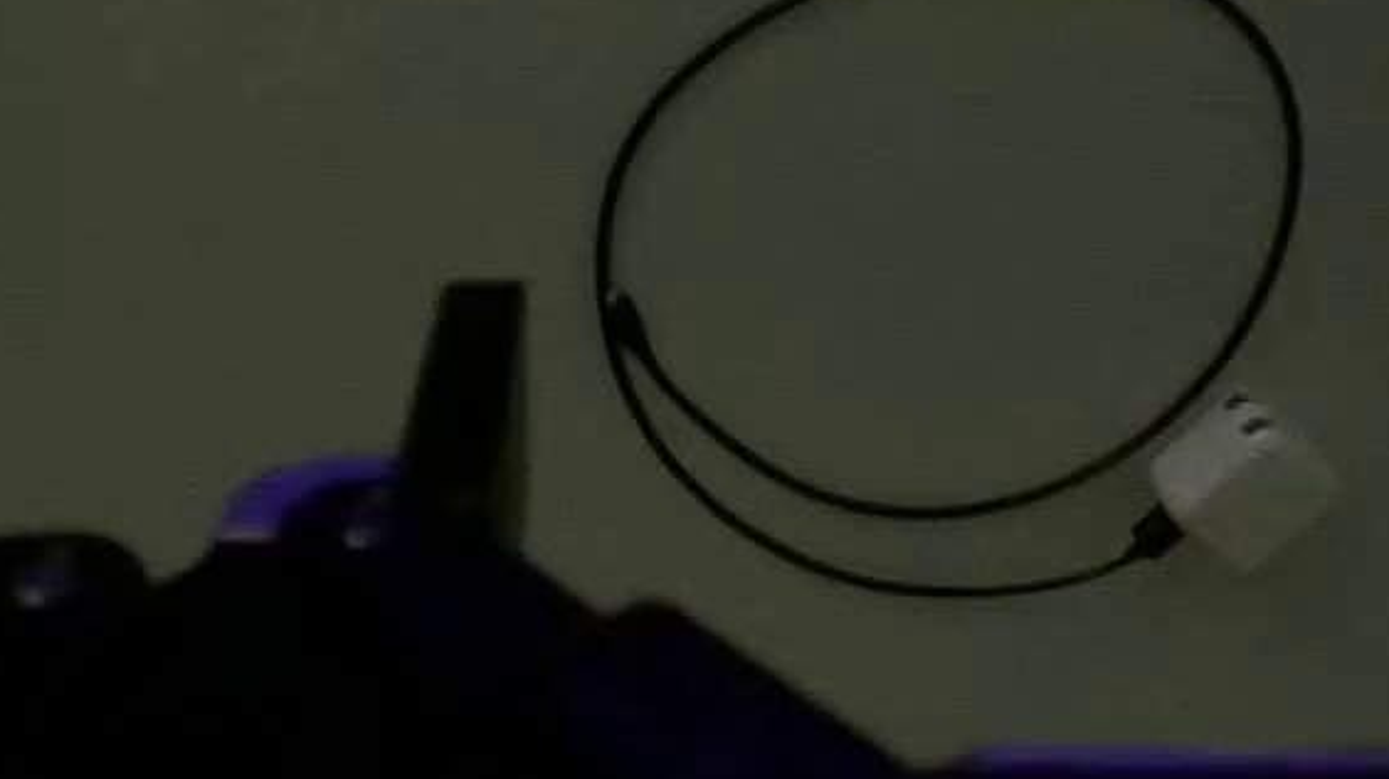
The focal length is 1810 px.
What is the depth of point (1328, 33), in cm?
53.8
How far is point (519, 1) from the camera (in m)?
0.484
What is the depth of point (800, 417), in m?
0.571
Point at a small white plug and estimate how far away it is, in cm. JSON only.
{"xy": [1249, 484], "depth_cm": 58.0}
